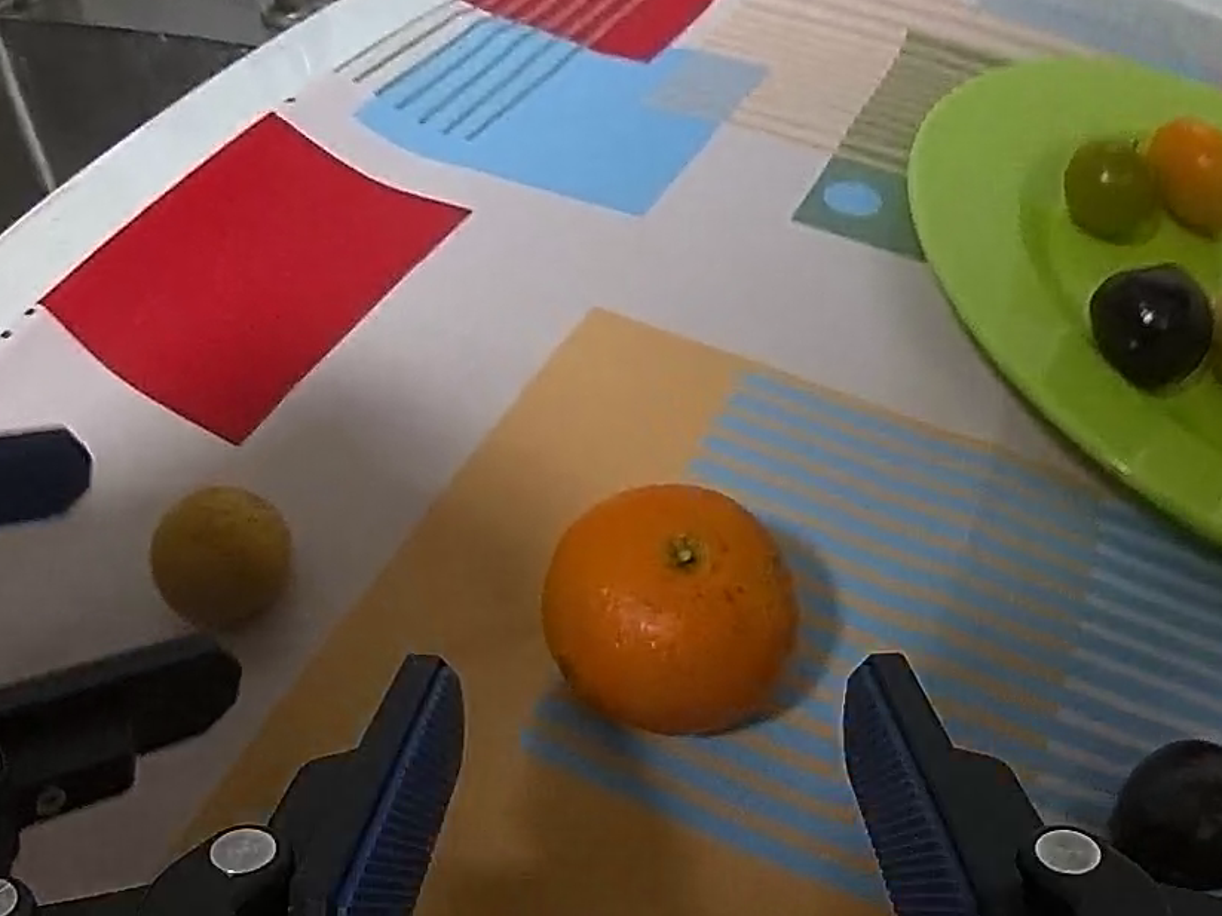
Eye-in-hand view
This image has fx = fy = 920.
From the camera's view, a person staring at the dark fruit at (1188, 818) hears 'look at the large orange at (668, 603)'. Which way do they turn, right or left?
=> left
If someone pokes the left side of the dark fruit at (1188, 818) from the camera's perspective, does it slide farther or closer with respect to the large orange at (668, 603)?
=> farther
